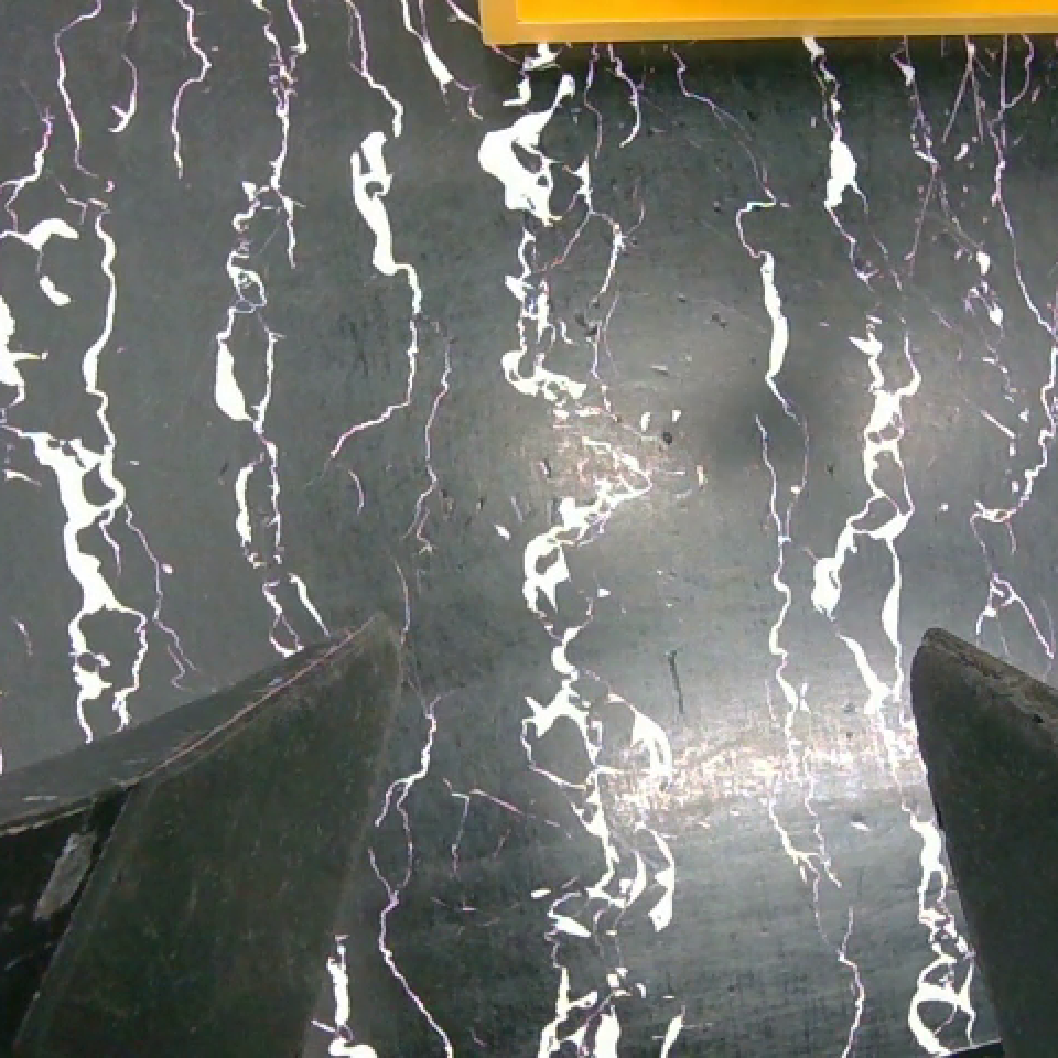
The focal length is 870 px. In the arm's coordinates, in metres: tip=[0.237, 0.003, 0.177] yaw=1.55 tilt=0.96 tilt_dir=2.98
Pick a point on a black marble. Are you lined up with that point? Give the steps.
Black marble: at (679, 375)
Spot straight below the gripper: (567, 619)
Offset right in the picture ≈ 0.041 m
Offset up in the picture ≈ 0.090 m
Picture right, in the arm's axes = (cos(yaw), sin(yaw)) = (cos(1.55), sin(1.55)) = (0.021, 1.000)
Picture up, in the arm's axes = (-sin(yaw), cos(yaw)) = (-1.000, 0.021)
Move = offset right · picture right + offset up · picture up = 0.041 · (0.021, 1.000) + 0.090 · (-1.000, 0.021) = (-0.089, 0.043) m
Target = tip + move = (0.237, 0.003) + (-0.089, 0.043) = (0.148, 0.046) m
Length of the move = √((-0.089)² + 0.043²) = 0.099 m
Lined up (within 0.02 m)? 0.099 ≥ 0.02, so no
